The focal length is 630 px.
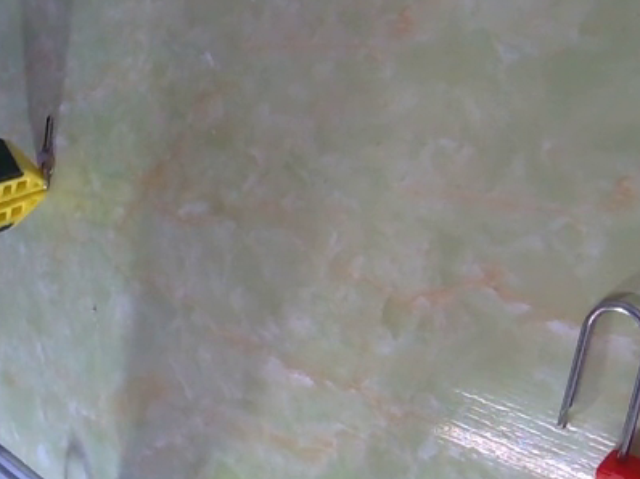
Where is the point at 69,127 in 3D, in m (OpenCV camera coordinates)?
(-0.179, -0.080, 0.478)

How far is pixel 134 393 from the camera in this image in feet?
1.498

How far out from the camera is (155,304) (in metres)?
0.428

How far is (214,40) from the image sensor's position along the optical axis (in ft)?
1.195

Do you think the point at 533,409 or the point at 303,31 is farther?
the point at 303,31

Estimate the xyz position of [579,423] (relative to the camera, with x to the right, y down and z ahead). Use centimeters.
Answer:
(10.5, 7.4, 24.0)

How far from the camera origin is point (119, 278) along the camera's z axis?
0.454m

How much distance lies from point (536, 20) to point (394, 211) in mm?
102

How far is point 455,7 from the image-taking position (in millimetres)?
262

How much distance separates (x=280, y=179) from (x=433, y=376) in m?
0.132

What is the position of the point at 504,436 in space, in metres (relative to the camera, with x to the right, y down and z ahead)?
(0.080, 0.086, 0.263)

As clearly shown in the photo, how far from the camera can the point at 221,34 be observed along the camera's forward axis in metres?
0.360

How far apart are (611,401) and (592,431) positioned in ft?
0.051

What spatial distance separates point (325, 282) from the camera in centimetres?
32.5

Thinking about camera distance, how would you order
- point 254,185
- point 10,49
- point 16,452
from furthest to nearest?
point 16,452 > point 10,49 > point 254,185

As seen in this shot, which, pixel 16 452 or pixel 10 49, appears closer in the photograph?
pixel 10 49

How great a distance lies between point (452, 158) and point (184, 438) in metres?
0.270

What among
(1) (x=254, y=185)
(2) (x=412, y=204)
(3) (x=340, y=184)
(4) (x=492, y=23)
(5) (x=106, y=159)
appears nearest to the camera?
(4) (x=492, y=23)

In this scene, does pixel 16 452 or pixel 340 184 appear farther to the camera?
pixel 16 452

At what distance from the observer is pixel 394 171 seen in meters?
0.290

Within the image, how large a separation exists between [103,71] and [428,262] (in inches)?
10.99

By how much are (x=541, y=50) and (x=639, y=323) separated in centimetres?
11.1

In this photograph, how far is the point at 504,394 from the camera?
0.858 feet
